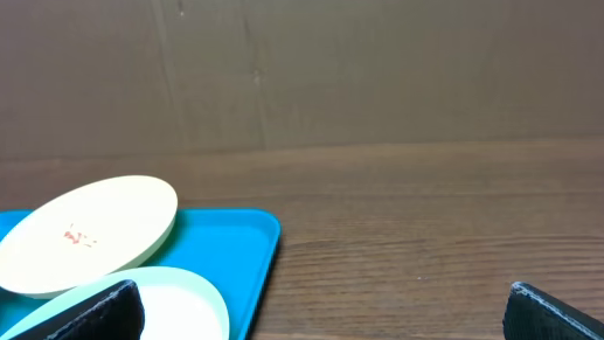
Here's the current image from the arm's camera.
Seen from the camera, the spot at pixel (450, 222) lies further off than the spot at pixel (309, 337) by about 0.115 m.
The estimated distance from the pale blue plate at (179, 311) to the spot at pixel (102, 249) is 0.151 m.
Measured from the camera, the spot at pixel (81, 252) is 0.427 m away.
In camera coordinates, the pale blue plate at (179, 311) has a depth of 0.334 m.
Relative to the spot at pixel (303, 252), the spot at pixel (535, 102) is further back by 0.179 m.
